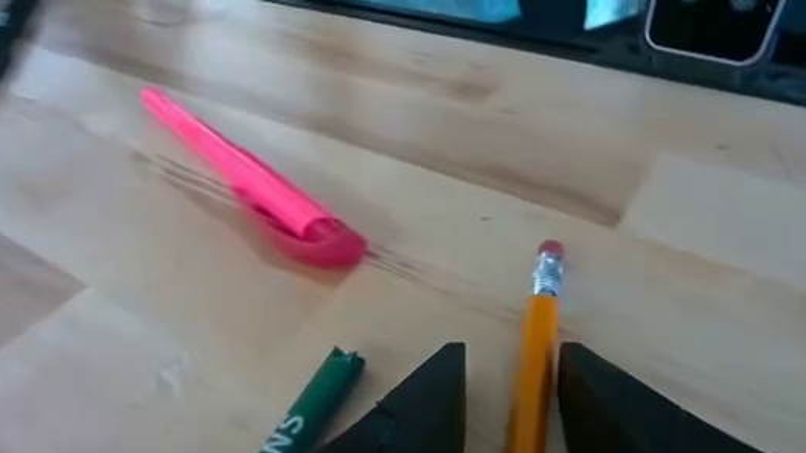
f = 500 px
fingertip-nearest of the green crayon seen at <305, 418>, the orange pencil seen at <528, 380> - The orange pencil.
